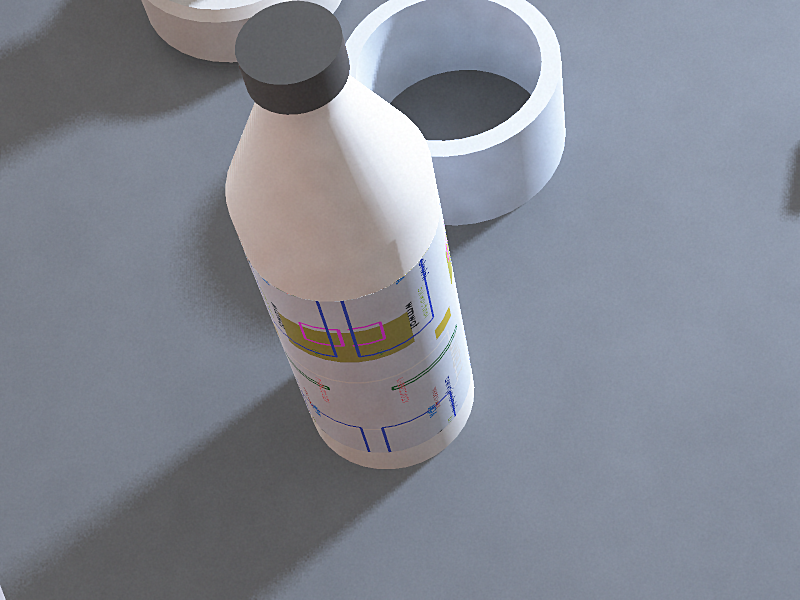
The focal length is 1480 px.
Operator: Depth of the bottle at 347,244 from the viewer?
Robot: 43.9 cm.
Operator: Camera distance of the spot at 4,511?
Robot: It's about 57.7 cm away.
Operator: So how far away from us is the spot at 414,365 in this picture?
Robot: The depth is 50.6 cm.
Operator: Find the depth of the spot at 456,425.
Robot: It's about 56.2 cm away.
Operator: What is the distance between the camera and the spot at 209,349?
Robot: Somewhere near 60.3 cm.
